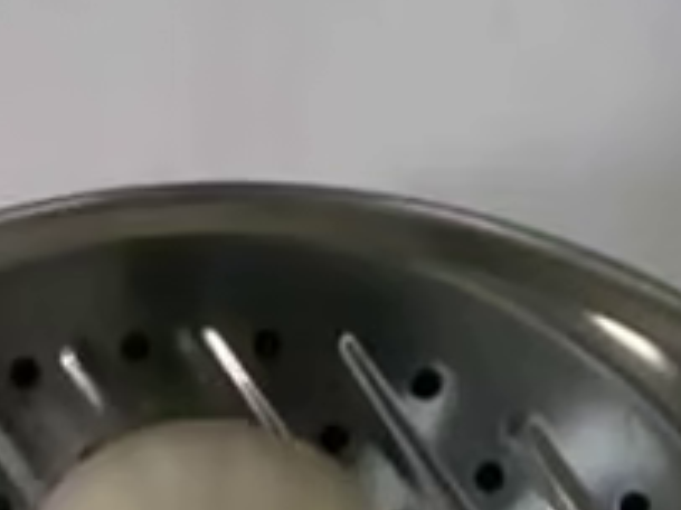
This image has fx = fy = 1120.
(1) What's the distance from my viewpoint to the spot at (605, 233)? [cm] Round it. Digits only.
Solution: 41
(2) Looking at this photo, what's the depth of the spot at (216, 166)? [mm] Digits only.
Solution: 389
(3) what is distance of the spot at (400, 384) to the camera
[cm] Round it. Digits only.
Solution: 25
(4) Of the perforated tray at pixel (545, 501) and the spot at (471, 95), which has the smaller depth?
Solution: perforated tray at pixel (545, 501)
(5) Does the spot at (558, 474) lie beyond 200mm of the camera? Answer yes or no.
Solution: yes
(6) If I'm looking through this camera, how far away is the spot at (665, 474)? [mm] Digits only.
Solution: 254
